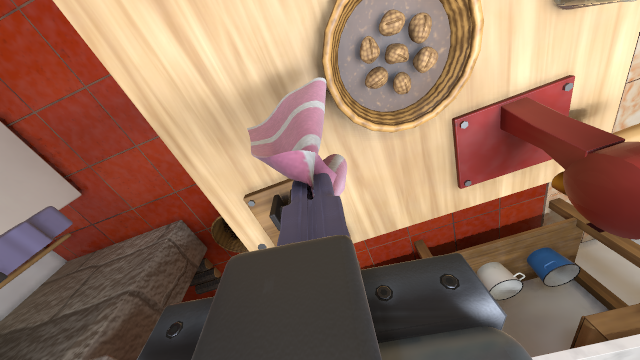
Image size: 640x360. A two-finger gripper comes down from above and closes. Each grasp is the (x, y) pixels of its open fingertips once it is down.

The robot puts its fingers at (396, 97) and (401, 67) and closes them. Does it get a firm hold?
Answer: Yes

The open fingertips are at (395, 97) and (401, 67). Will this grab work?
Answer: Yes

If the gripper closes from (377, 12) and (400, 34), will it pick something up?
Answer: Yes

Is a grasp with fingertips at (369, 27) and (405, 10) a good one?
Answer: Yes

